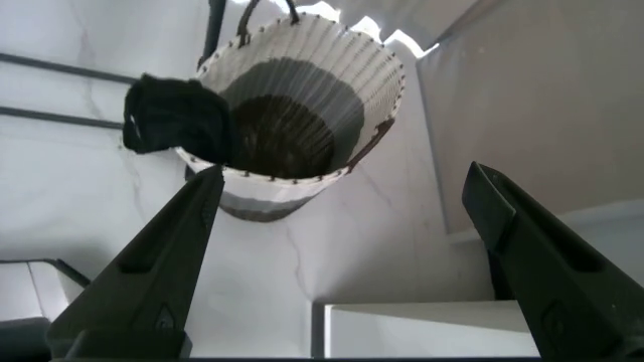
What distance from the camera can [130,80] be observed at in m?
0.909

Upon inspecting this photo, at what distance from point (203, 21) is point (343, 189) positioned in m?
0.713

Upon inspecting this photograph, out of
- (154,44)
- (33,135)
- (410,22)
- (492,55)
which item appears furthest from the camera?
(410,22)

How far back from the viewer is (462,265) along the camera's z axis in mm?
1228

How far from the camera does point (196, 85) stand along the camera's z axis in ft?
1.687

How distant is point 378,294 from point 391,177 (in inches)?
16.22

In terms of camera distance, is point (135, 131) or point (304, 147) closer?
point (135, 131)

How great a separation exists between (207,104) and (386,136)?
0.848 m

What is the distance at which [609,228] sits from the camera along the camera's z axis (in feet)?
2.760

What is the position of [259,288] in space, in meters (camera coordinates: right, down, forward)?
(-0.168, 0.299, 0.904)

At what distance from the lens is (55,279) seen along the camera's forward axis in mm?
536

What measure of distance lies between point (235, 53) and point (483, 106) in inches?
37.14

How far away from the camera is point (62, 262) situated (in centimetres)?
57.3

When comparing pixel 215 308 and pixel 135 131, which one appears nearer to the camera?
pixel 135 131

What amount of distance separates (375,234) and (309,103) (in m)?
0.491

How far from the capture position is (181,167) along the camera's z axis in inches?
35.58

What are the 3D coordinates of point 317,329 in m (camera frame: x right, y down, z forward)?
(-0.007, 0.416, 0.909)

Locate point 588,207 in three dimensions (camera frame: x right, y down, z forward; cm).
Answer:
(72.5, 7.5, 87.3)

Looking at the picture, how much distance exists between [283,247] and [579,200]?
837mm

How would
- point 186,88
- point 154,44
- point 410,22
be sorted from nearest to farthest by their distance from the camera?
point 186,88 < point 154,44 < point 410,22

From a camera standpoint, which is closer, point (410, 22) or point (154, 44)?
point (154, 44)

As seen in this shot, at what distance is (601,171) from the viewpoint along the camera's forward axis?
85.7cm

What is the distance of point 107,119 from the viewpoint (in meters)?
0.859
